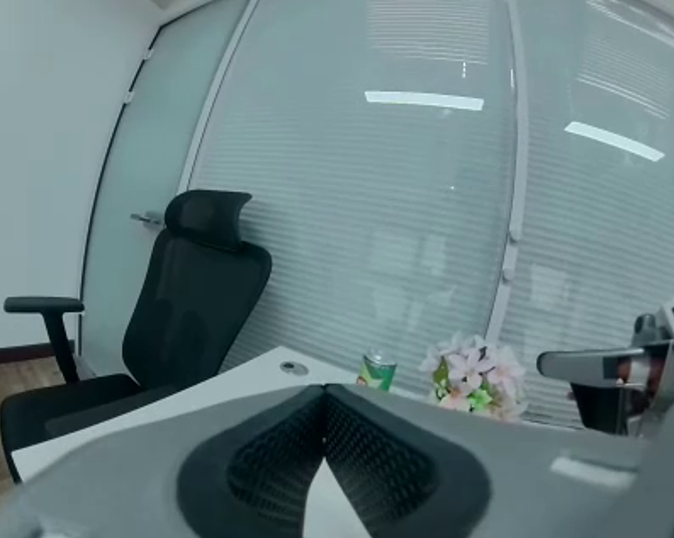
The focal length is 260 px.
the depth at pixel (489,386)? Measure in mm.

Estimated at 331 millimetres.

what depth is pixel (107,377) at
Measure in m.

Pixel (107,377) sits about 0.660 metres away.

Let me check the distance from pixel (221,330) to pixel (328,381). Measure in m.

0.295 metres

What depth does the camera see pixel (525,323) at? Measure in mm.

560 millimetres.

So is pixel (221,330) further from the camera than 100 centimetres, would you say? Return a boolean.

False

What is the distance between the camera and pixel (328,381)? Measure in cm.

Maybe 55.2 centimetres.

